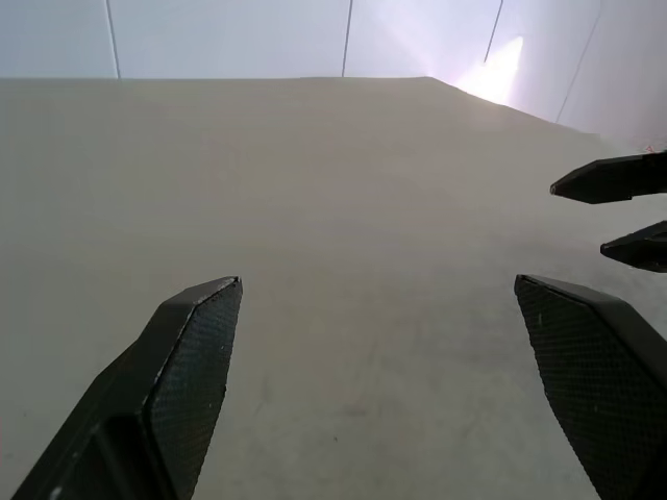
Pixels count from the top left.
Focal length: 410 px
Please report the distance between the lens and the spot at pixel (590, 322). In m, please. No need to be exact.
Approximately 0.07m
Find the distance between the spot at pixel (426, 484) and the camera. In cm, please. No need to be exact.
Approximately 15cm
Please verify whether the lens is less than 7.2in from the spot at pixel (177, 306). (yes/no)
Yes
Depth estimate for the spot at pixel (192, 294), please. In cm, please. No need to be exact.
Approximately 8cm
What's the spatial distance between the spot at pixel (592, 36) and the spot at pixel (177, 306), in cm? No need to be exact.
Approximately 114cm
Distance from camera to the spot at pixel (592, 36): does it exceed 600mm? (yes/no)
Yes
